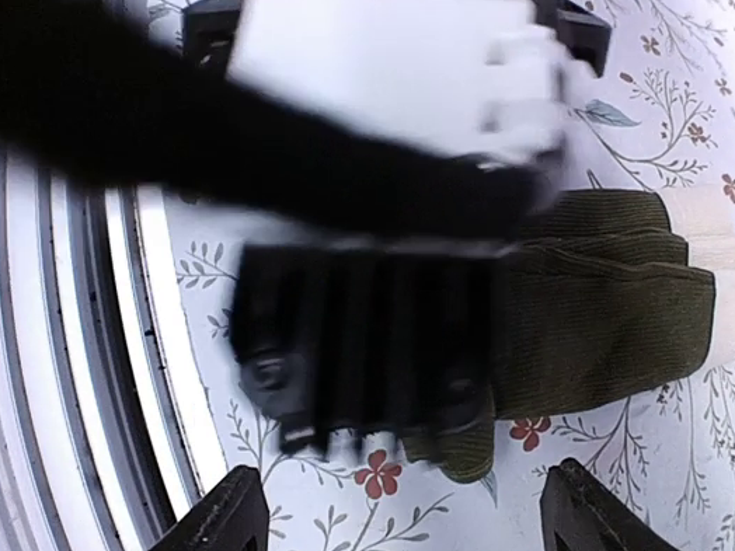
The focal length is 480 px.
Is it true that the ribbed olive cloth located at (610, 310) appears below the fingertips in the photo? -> no
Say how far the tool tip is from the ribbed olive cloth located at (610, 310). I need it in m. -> roughly 0.116 m
